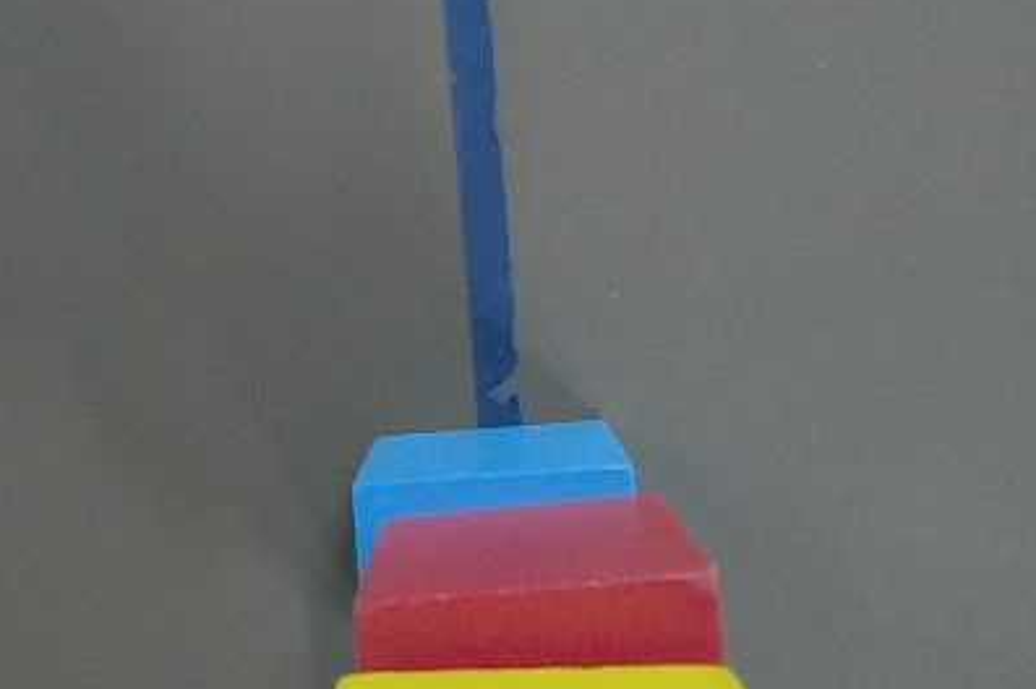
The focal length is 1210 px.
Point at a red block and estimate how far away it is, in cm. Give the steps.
Location: (580, 580)
Endpoints: (360, 587), (717, 578)
Apparent size = √((717 - 360)² + (587 - 578)²) = 357 px
Actual size ≈ 5.0 cm
Depth = focal length · actual size / apparent size = 1210 · 5.0 / 357 = 16.9 cm
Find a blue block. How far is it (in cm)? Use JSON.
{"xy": [437, 471], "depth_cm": 21.5}
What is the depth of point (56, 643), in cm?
26.5
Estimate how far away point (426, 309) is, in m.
0.26
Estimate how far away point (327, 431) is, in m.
0.26
